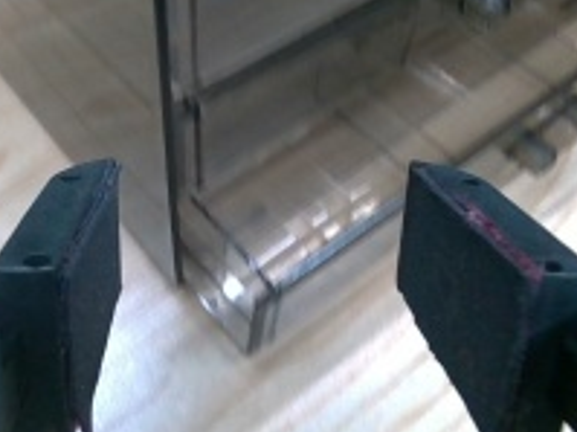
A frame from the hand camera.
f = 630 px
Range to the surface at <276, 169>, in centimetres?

20.2 cm.

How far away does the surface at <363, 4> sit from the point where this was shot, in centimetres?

14.4 cm.

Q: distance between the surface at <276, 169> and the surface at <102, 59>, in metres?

0.084 m.

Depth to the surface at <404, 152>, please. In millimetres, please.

215 mm.

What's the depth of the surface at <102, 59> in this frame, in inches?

5.0 in.

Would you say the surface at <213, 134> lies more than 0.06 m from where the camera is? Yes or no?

Yes.

